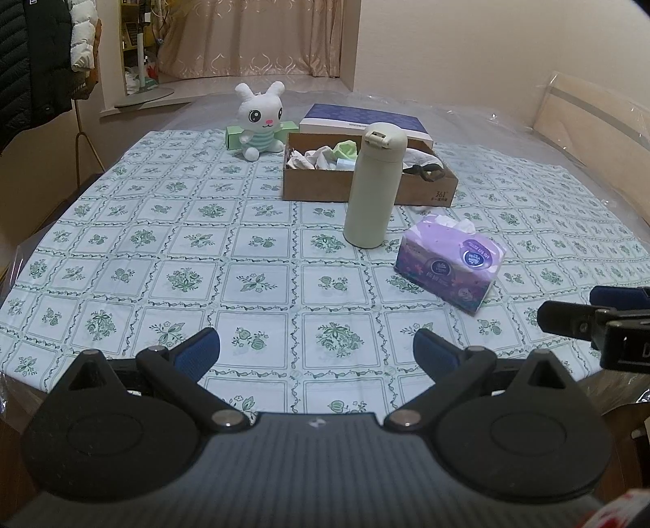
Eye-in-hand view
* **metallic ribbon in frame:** No
* **range to the cream bottle:** 15.6 inches
* **green-patterned cloth pixel:** (162, 243)
* **the point at (411, 23) depth estimate:** 44.6 inches
